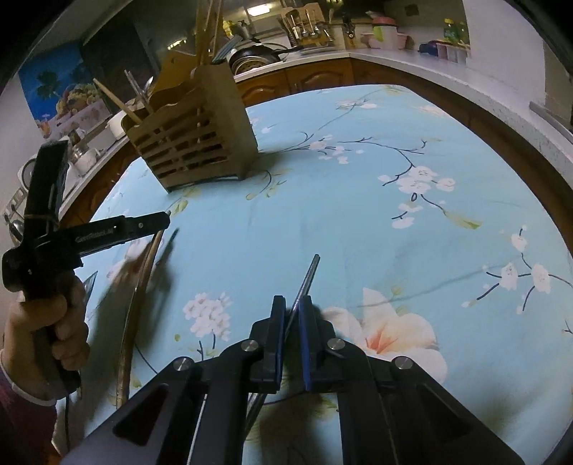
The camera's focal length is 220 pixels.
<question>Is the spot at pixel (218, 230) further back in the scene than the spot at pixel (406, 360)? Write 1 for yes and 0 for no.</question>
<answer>1</answer>
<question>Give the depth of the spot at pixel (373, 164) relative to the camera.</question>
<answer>184mm</answer>
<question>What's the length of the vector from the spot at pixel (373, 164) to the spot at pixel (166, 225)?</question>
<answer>205mm</answer>
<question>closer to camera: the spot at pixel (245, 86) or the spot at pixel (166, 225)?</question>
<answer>the spot at pixel (166, 225)</answer>
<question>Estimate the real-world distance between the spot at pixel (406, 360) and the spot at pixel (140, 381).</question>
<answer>169mm</answer>
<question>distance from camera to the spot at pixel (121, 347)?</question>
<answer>128mm</answer>
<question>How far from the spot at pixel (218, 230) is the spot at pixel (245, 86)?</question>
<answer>1083mm</answer>
